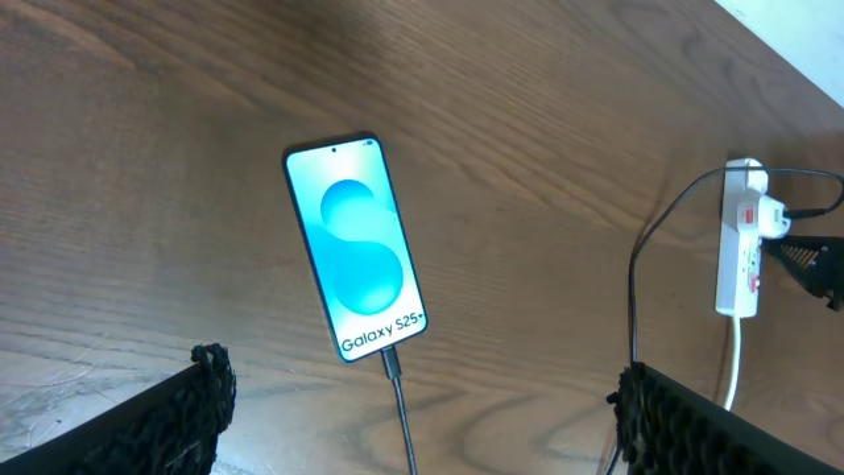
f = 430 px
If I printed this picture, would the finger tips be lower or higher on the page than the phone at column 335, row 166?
Lower.
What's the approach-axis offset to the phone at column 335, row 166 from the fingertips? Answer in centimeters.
23 cm.
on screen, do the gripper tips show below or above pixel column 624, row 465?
Above.
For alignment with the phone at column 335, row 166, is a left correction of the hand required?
Yes.
